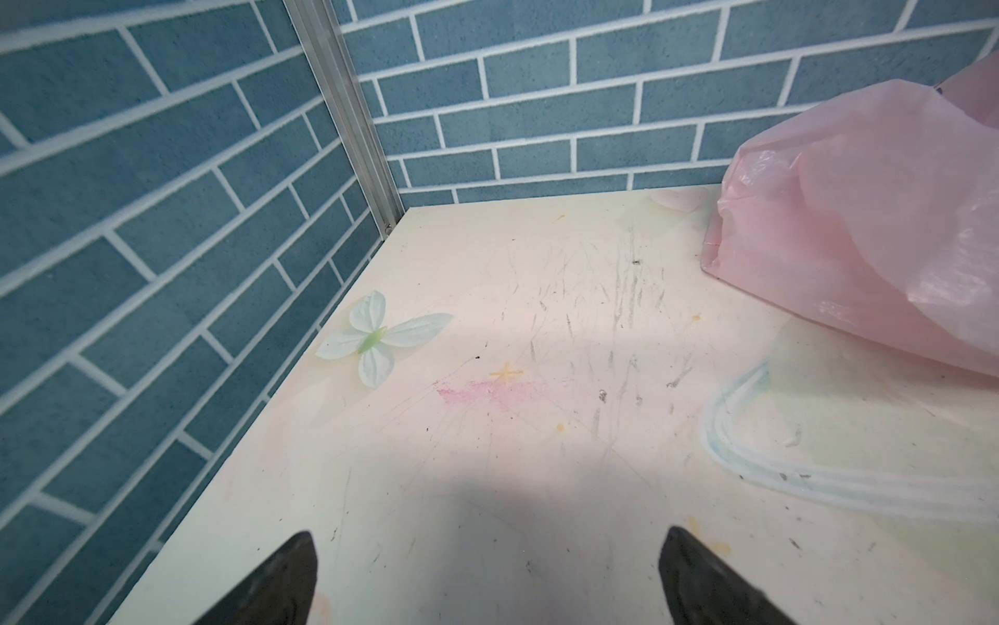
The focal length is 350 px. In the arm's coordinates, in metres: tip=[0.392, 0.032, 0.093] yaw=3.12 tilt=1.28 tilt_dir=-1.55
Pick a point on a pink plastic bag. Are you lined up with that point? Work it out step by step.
Pink plastic bag: at (855, 228)
Going straight down, the gripper lands at: (515, 620)
Error right in the picture ~ 0.210 m
Error up in the picture ~ 0.149 m
Picture right, in the arm's axes = (cos(yaw), sin(yaw)) = (cos(3.12), sin(3.12)) = (-1.000, 0.022)
Picture up, in the arm's axes = (-sin(yaw), cos(yaw)) = (-0.022, -1.000)
Move = error right * picture right + error up * picture up = 0.210 * (-1.000, 0.022) + 0.149 * (-0.022, -1.000) = (-0.213, -0.144) m
Target = tip + move = (0.392, 0.032) + (-0.213, -0.144) = (0.179, -0.112) m
Length of the move = sqrt((-0.213)**2 + (-0.144)**2) = 0.257 m
Lined up (within 0.02 m)? 0.257 >= 0.02, so no
